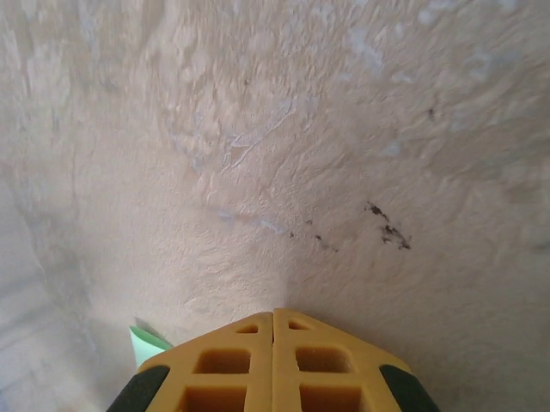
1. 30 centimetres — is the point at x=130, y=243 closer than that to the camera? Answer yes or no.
yes
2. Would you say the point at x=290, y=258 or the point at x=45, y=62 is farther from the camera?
the point at x=45, y=62
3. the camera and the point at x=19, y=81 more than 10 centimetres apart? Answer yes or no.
yes
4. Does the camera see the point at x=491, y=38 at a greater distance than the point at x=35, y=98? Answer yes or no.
no
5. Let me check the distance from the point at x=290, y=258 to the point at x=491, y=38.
roughly 6.3 centimetres
